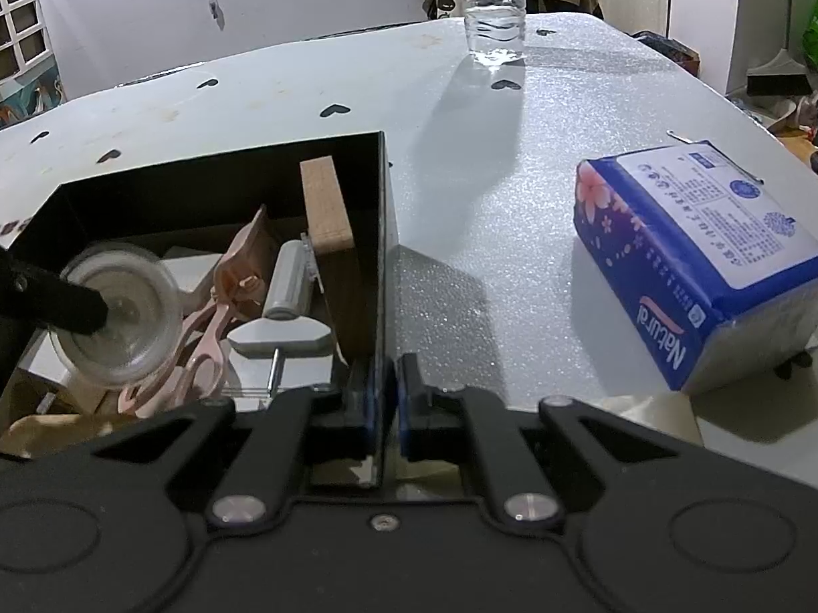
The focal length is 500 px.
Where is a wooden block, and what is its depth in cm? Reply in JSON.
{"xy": [324, 205], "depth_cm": 19.2}
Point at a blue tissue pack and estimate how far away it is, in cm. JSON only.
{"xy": [722, 284], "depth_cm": 15.0}
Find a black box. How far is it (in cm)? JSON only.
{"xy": [172, 199], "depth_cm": 25.3}
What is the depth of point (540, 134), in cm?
35.3
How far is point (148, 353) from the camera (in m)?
0.18
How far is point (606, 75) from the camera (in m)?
0.43
